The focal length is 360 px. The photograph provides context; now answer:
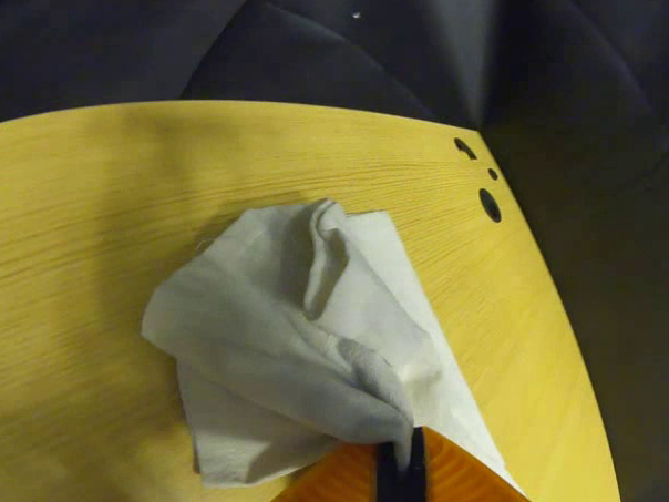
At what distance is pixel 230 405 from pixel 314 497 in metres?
0.073

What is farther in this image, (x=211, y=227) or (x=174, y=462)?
(x=211, y=227)

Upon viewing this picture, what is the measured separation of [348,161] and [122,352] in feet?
0.800

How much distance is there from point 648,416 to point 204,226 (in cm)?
77.1

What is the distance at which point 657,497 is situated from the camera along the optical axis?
37.6 centimetres

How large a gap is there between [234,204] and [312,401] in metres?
0.149

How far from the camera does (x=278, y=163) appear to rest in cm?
25.6

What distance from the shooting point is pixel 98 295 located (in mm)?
148

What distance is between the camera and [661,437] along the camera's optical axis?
36.9 cm

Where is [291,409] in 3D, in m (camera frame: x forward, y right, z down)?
(0.121, -0.018, 0.067)

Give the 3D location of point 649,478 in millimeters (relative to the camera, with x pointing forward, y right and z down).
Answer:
(398, 696, 602)

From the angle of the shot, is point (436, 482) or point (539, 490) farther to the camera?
point (539, 490)

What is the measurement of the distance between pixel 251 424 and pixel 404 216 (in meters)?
0.245

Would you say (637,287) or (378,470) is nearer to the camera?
(378,470)

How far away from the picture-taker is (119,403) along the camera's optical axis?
12.5cm

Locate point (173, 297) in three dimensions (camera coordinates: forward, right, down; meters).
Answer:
(0.147, -0.073, 0.022)

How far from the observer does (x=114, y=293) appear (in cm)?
15.4

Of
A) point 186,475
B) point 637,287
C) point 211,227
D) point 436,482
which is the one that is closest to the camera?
point 436,482

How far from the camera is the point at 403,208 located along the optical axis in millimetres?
325

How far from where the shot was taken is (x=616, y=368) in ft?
1.444

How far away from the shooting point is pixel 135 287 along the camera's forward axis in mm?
162

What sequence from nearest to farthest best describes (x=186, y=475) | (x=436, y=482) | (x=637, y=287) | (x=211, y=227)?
(x=436, y=482)
(x=186, y=475)
(x=211, y=227)
(x=637, y=287)
